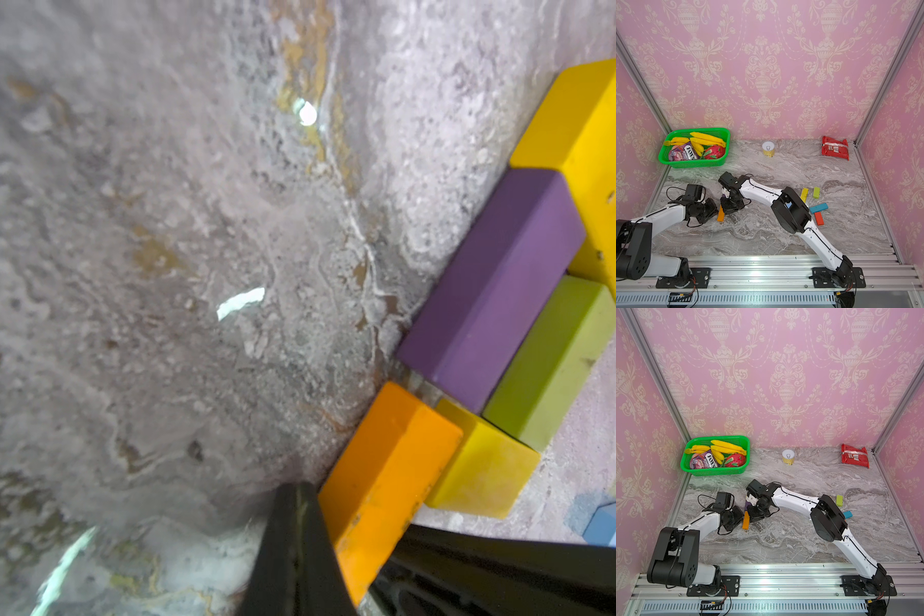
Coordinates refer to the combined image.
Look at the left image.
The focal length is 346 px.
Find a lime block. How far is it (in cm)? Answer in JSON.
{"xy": [553, 362], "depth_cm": 12.4}
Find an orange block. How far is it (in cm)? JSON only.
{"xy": [388, 470], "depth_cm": 9.1}
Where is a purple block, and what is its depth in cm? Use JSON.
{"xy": [496, 288], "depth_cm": 8.9}
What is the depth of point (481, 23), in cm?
8.0
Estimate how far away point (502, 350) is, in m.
0.099
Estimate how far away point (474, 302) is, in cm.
8.9
